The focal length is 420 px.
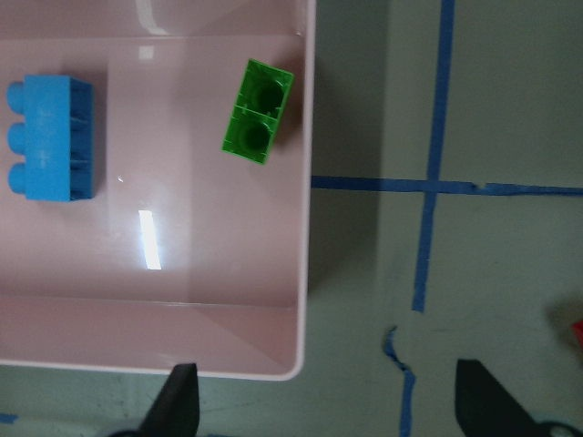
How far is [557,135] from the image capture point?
32.4cm

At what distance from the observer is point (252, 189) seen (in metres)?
0.346

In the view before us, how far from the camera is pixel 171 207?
353 mm

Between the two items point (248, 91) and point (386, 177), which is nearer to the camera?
point (248, 91)

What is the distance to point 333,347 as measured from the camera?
1.185 feet

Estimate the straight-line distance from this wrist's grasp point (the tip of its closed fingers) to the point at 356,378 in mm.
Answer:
223

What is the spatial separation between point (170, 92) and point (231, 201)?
100 mm

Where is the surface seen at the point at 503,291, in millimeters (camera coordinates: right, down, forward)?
(170, 59, 343)

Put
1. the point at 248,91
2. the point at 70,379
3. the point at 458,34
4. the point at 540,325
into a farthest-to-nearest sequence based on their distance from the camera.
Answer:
1. the point at 70,379
2. the point at 540,325
3. the point at 458,34
4. the point at 248,91

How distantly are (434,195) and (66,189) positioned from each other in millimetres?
285

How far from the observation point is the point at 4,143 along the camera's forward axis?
35.7 cm

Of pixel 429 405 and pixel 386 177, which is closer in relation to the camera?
pixel 386 177

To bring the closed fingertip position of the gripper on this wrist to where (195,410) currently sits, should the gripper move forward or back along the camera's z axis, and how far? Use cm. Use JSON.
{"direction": "back", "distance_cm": 1.8}

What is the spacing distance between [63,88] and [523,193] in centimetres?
36.0

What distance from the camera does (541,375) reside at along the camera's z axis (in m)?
0.350

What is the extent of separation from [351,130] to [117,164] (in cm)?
19.4

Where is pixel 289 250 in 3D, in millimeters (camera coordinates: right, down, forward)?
(-3, 27, 350)

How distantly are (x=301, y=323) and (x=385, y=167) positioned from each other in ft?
0.493

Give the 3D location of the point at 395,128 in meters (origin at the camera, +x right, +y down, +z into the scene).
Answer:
(0.080, -0.070, 0.332)

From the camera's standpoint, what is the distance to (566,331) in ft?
1.127

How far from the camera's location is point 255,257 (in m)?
0.353

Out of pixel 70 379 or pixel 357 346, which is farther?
pixel 70 379

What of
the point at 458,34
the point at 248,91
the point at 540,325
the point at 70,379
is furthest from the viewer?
the point at 70,379

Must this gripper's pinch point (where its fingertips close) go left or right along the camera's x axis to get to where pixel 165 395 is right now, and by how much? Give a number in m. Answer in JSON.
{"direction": "left", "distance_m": 0.049}

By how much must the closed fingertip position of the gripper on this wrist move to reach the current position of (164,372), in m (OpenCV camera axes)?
(-0.091, 0.038, 0.101)

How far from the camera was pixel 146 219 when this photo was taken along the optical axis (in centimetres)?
35.6

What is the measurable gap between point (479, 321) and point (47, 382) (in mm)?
388
